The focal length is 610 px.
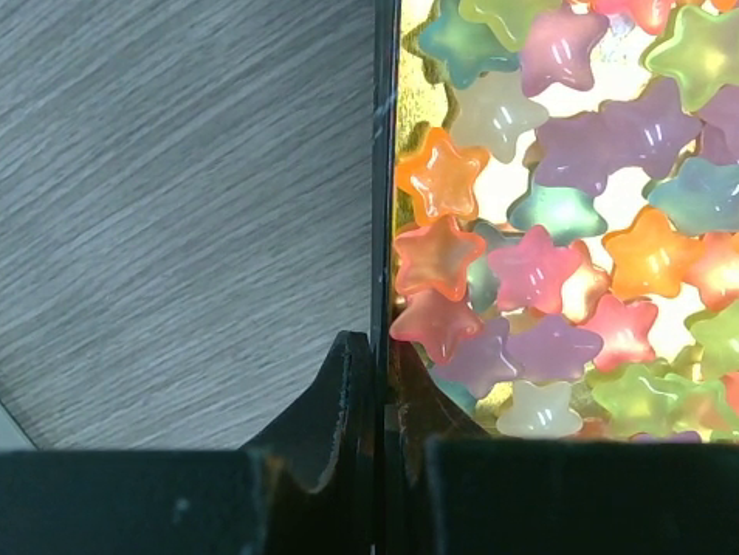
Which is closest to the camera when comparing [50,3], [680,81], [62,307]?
[680,81]

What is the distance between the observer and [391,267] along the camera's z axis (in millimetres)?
142

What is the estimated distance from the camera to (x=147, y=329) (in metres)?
0.191

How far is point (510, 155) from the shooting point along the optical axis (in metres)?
0.134

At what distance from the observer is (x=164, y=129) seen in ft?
0.559

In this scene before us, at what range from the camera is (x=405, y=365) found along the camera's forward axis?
0.387 feet

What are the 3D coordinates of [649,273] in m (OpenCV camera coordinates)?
(0.066, -0.001, 0.140)

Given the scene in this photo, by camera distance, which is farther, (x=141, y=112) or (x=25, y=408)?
(x=25, y=408)

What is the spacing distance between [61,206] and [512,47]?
13.7 centimetres

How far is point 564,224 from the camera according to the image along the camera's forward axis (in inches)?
5.43

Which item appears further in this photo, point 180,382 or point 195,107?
point 180,382

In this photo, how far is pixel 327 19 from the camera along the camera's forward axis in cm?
15.5

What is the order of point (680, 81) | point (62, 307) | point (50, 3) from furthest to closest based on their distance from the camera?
point (62, 307) → point (50, 3) → point (680, 81)

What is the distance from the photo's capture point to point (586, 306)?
0.470 feet

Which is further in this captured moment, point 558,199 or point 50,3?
point 50,3

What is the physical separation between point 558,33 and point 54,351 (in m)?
0.176

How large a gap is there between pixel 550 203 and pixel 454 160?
2.4 cm

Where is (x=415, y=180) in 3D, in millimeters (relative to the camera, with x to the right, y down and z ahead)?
(11, -22, 136)

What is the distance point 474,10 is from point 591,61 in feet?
0.089

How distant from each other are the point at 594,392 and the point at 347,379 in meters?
0.072

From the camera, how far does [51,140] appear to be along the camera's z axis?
0.580 ft

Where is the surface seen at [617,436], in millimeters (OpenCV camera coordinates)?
(63, 40, 152)
